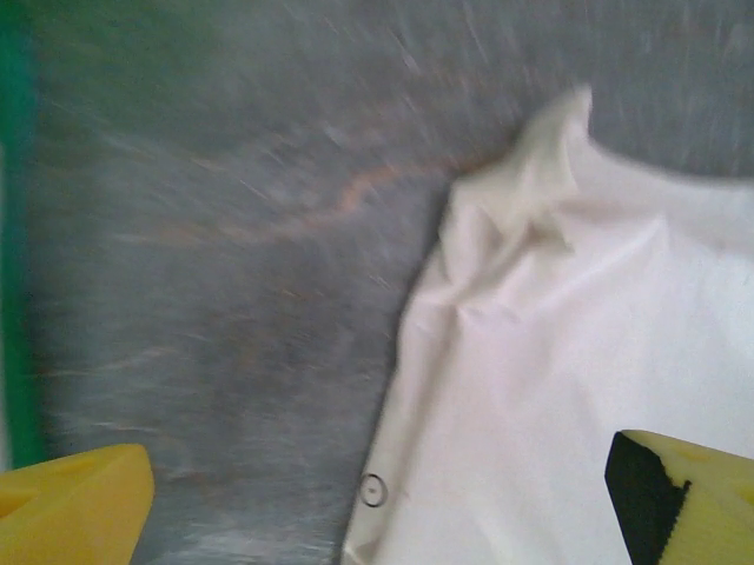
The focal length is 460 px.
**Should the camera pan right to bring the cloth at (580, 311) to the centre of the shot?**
yes

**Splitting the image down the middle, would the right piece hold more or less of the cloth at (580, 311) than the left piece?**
more

